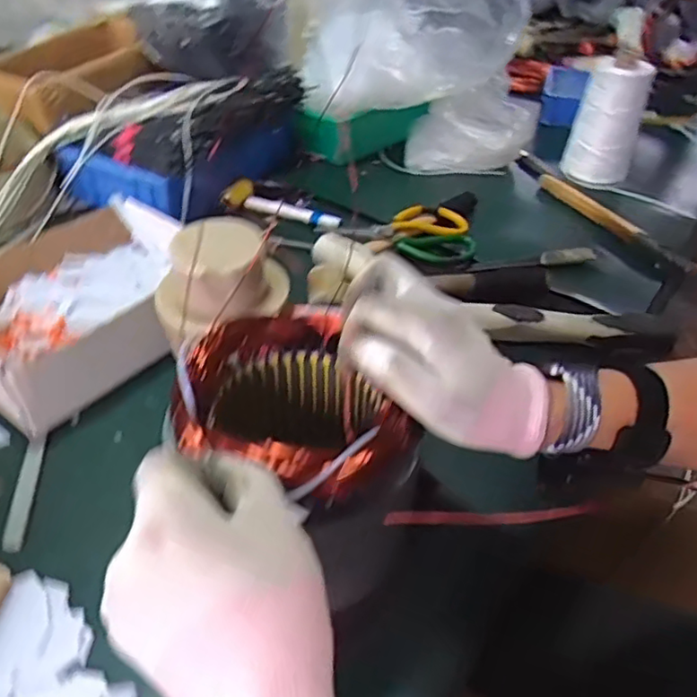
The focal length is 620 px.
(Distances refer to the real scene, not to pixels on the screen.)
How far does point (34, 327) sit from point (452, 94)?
2.134ft

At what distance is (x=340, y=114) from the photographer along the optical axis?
0.909 meters

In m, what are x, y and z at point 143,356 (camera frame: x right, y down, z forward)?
(-0.192, 0.007, 0.580)

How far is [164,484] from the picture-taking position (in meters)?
0.260

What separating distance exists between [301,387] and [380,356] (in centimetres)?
10.2

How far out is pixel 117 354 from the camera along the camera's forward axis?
1.866 feet

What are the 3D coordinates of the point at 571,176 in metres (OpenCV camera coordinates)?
(0.336, -0.259, 0.929)

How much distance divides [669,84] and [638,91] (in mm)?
412

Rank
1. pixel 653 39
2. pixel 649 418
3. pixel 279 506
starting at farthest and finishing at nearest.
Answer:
pixel 653 39
pixel 649 418
pixel 279 506

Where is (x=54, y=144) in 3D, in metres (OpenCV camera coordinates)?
(-0.380, -0.263, 0.801)

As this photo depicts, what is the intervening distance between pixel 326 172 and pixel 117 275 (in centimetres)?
42.6

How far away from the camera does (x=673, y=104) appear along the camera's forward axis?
117.1 centimetres

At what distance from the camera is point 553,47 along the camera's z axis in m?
1.406

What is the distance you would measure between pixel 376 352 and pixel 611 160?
709mm

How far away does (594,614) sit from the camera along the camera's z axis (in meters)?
0.523

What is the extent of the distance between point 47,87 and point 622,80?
0.757 meters

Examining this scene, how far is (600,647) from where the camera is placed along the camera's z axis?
51.2cm

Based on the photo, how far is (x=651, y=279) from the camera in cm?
72.5

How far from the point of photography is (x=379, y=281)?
364 millimetres

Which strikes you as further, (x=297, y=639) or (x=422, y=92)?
(x=422, y=92)

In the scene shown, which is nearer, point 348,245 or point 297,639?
point 297,639

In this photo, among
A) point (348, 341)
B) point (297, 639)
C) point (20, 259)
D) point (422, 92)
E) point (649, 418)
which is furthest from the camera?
point (422, 92)

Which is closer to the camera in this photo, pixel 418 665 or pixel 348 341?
pixel 348 341
